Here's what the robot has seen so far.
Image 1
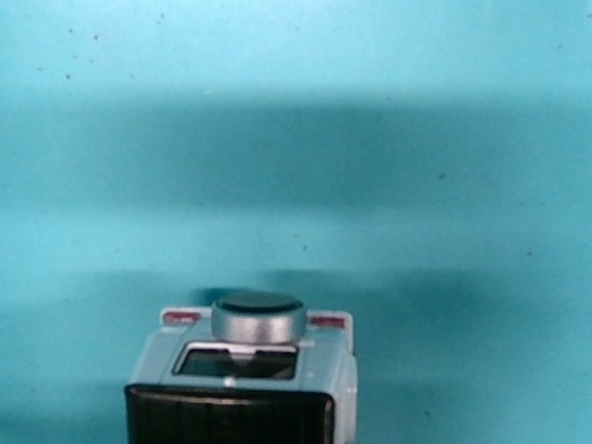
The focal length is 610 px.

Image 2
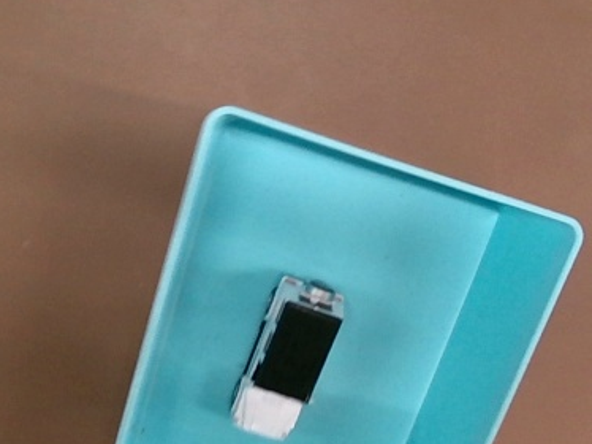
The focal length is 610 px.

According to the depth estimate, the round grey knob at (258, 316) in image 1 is 137 mm from the camera.
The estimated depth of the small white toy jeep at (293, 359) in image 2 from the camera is 433 mm.
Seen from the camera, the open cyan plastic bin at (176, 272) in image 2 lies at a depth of 399 mm.
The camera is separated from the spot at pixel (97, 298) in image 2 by 465 mm.
